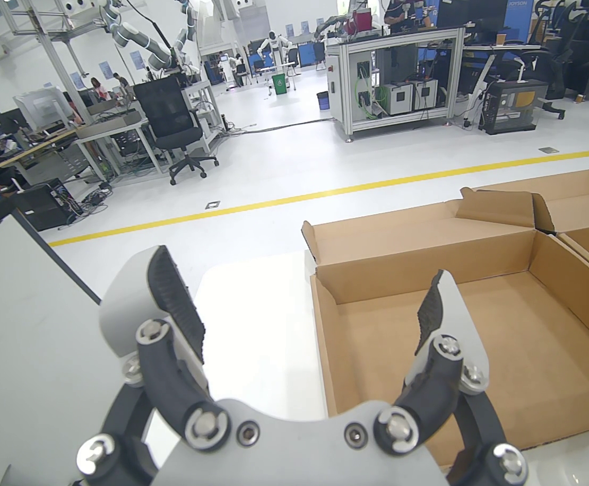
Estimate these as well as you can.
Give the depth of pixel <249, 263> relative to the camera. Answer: 0.50 m
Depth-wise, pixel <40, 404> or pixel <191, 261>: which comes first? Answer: pixel <40, 404>
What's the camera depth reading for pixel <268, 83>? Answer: 6.01 m
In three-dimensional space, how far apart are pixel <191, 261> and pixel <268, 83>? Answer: 5.75 m
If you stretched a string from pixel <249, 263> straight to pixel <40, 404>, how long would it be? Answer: 0.42 m
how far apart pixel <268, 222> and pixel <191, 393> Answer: 1.88 m
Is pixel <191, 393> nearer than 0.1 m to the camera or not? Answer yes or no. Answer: yes
